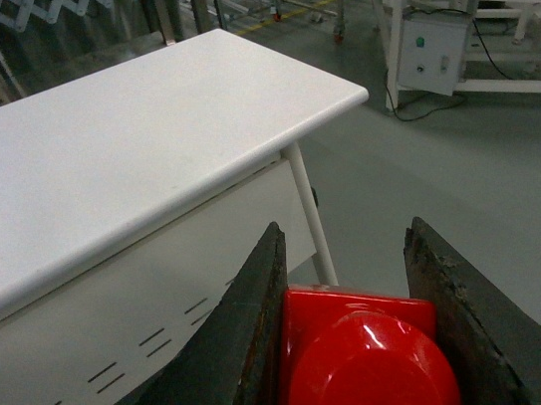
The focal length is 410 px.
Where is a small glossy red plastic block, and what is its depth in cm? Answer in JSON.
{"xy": [363, 350], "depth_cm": 6.6}
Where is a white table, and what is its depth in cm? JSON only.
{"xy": [125, 136], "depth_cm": 65.0}
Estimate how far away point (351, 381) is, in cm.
6.4
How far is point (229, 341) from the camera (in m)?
0.063
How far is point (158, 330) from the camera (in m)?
0.623
